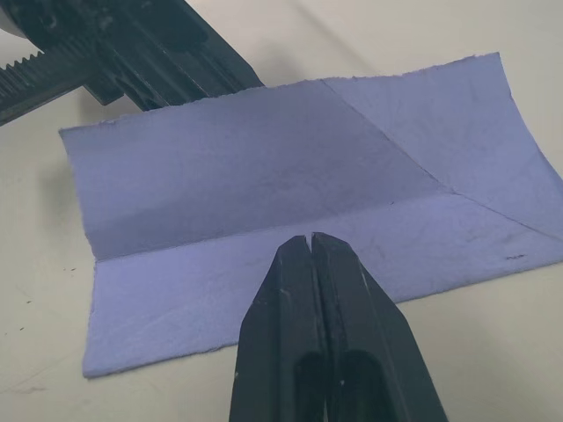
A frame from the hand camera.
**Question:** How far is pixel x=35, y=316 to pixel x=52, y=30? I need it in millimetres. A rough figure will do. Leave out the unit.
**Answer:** 83

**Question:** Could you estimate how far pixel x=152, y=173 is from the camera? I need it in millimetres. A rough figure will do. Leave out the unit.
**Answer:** 95

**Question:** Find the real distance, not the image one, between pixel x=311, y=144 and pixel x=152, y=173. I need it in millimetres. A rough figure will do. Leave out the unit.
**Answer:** 48

